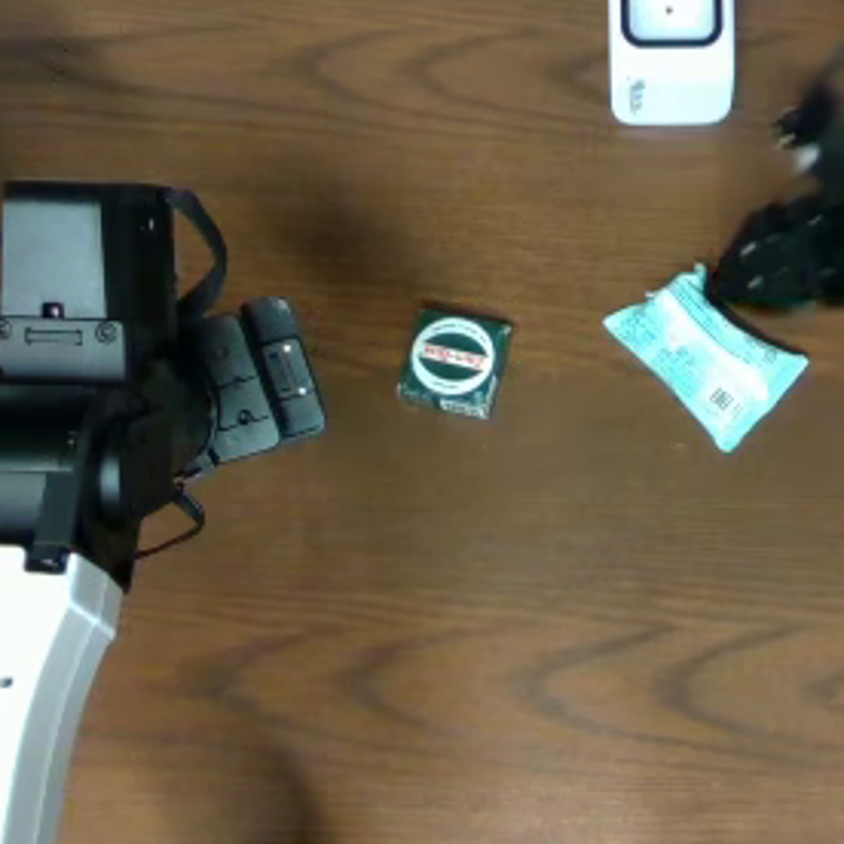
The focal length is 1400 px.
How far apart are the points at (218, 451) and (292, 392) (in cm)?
4.4
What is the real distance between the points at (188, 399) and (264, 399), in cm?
5.5
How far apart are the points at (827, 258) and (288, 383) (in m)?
0.341
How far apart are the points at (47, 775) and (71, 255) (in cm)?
18.1
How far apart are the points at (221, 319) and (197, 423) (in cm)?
6.0
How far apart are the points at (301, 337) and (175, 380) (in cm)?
8.7
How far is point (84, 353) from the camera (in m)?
0.502
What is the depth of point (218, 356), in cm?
62.8
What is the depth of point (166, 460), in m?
0.509
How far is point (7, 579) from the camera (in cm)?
43.5
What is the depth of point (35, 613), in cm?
43.2
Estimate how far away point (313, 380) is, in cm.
65.3
